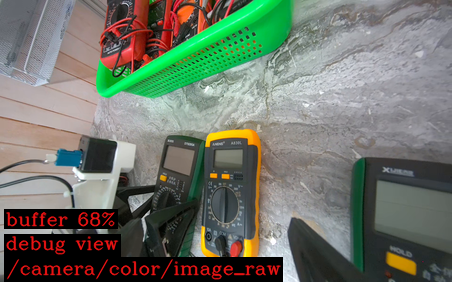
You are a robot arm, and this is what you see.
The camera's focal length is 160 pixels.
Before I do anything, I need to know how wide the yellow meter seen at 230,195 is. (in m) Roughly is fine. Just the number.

0.07

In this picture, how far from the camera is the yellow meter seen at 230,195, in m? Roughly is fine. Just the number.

0.18

